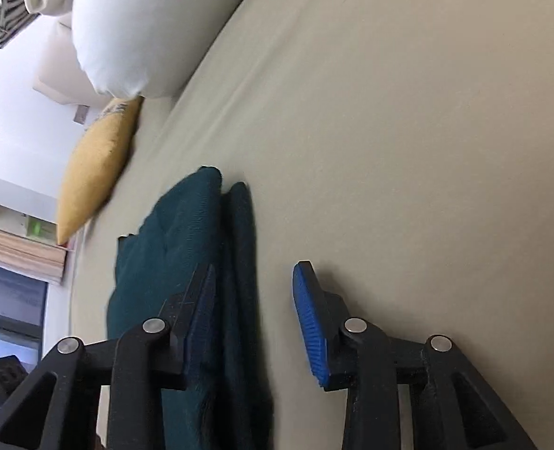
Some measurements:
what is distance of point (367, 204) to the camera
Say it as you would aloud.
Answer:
Five inches.
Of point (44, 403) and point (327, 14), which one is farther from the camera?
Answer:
Point (327, 14).
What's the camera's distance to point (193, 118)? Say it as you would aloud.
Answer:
Eleven inches.
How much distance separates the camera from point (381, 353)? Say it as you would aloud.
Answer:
Three inches.
